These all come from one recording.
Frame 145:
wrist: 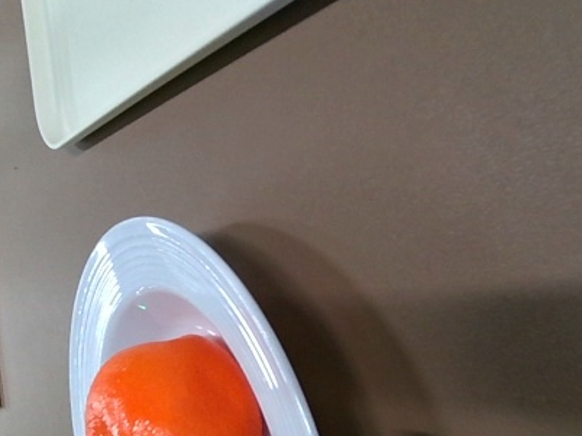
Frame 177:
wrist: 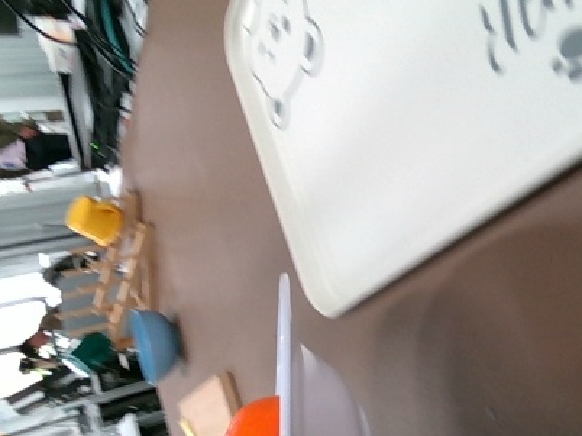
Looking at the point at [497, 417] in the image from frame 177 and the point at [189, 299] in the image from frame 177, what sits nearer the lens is the point at [497, 417] in the image from frame 177.
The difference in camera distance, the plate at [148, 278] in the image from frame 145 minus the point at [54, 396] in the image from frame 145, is -22.6 cm.
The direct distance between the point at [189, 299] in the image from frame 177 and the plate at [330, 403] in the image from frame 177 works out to 56.7 cm.
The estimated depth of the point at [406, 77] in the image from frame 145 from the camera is 16.6 cm.
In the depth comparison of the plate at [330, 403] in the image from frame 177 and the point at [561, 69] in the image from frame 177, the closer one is the point at [561, 69] in the image from frame 177.
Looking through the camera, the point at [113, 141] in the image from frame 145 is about 33.4 cm away.
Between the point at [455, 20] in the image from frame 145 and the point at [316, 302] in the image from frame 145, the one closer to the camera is the point at [455, 20] in the image from frame 145.
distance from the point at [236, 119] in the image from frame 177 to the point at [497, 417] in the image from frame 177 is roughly 37.0 cm
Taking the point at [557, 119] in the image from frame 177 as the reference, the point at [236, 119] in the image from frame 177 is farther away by 32.5 cm.
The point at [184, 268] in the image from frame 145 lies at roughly 21.2 cm from the camera.
